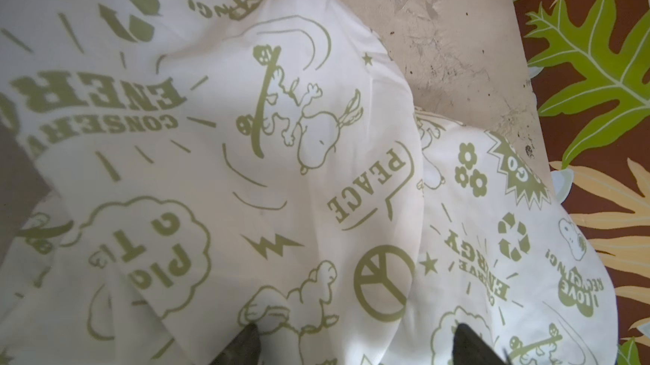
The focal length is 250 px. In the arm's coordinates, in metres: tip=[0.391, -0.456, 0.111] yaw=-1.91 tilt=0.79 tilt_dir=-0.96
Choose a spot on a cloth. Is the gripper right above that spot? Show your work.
Cloth: at (262, 193)
Where the gripper would land: (343, 330)
Offset right in the picture ≈ -0.032 m
Offset up in the picture ≈ 0.054 m
Picture right, in the arm's axes = (cos(yaw), sin(yaw)) = (cos(-1.91), sin(-1.91)) = (-0.333, -0.943)
Picture up, in the arm's axes = (-sin(yaw), cos(yaw)) = (0.943, -0.333)
Move = offset right × picture right + offset up × picture up = -0.032 × (-0.333, -0.943) + 0.054 × (0.943, -0.333) = (0.062, 0.012) m
Target = tip + move = (0.391, -0.456) + (0.062, 0.012) = (0.453, -0.444) m
Distance to move = √(0.062² + 0.012²) = 0.063 m
Lined up (within 0.02 m)? 0.063 ≥ 0.02, so no
